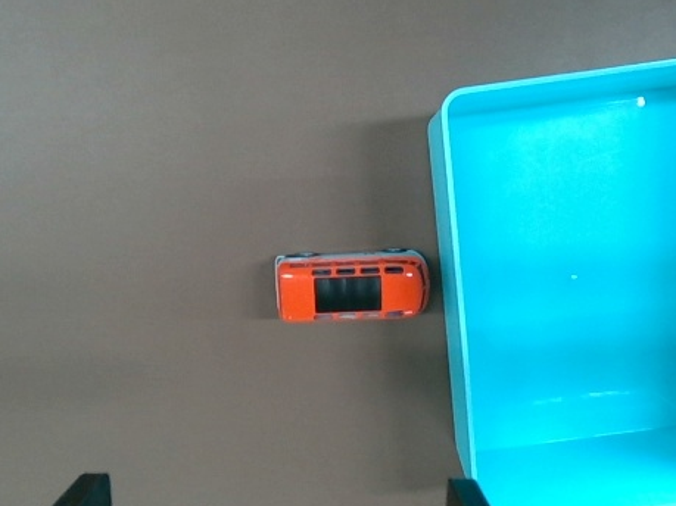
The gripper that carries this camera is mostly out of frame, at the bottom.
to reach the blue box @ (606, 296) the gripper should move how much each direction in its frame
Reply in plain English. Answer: Travel 25.9 cm to the right, 0.9 cm up and 32.6 cm forward.
